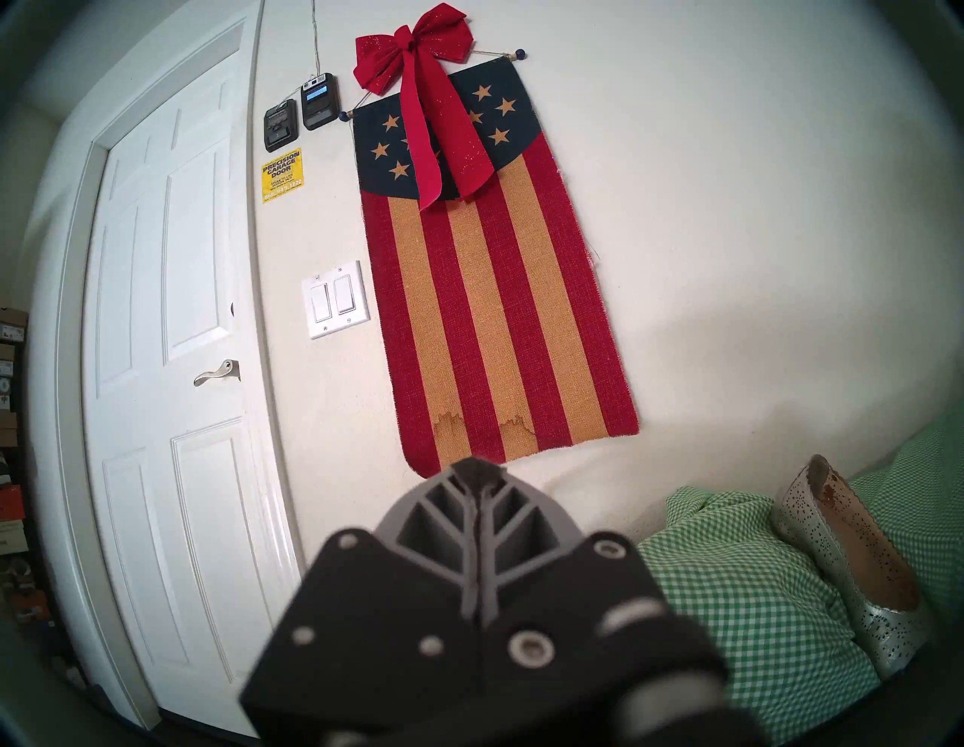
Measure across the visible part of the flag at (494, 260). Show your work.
Physical size ≈ 34.3 cm
Edges: (374, 288), (583, 241)
Apparent size = √((583 − 374)² + (288 − 241)²) = 214 px
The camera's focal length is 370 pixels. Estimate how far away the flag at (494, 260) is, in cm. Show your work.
Depth = focal length × physical size ÷ apparent size = 370 × 34.3 ÷ 214 = 59.3 cm
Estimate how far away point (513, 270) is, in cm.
56.7
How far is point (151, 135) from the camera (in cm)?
91.9
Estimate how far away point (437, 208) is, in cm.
60.5
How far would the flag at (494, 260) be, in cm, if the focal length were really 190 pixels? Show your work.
Depth = focal length × physical size ÷ apparent size = 190 × 34.3 ÷ 214 = 30.5 cm
